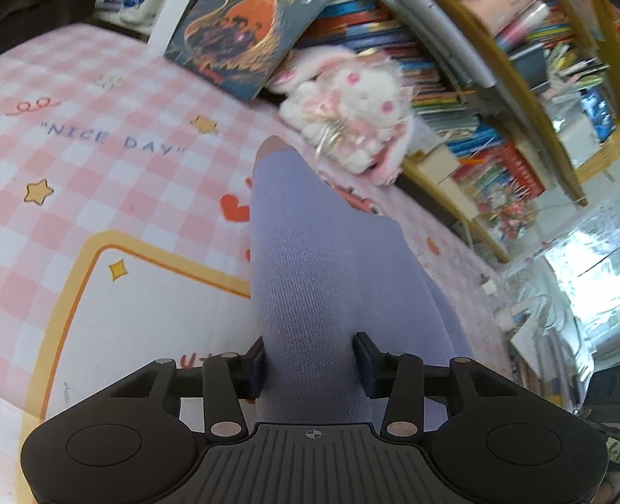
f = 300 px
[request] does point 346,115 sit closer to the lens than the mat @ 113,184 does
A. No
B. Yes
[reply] A
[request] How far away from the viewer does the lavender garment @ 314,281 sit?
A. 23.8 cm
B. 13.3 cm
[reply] B
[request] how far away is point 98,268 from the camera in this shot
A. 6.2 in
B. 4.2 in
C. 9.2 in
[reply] A
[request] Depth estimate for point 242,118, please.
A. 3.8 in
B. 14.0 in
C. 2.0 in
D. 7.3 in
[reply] B
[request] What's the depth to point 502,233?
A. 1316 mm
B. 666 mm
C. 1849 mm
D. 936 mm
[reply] B
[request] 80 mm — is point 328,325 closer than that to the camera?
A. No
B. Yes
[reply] A
